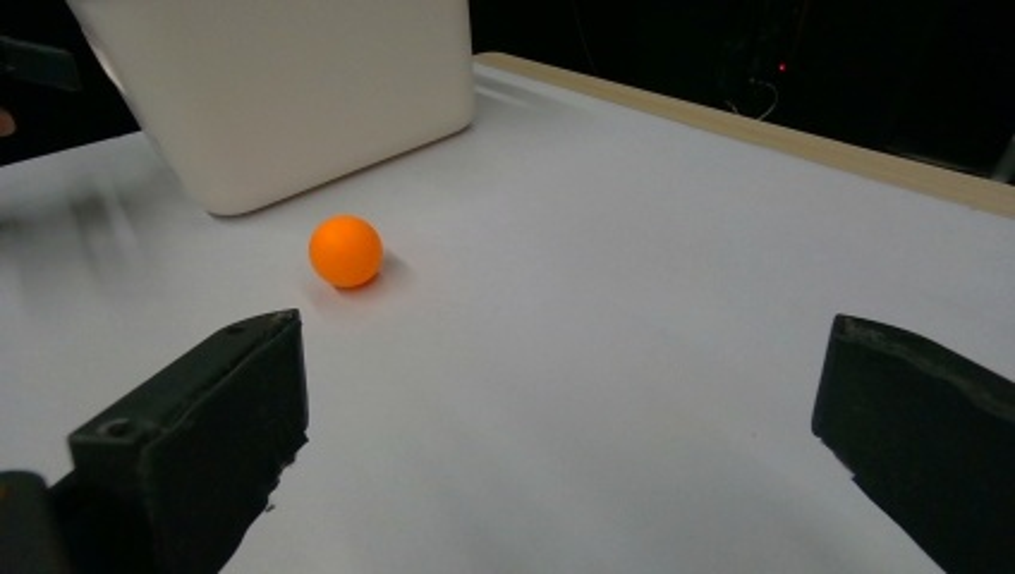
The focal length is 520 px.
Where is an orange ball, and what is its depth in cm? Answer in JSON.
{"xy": [348, 249], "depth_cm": 28.0}
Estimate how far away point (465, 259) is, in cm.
31.2
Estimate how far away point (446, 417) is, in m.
0.224
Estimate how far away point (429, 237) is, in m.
0.335
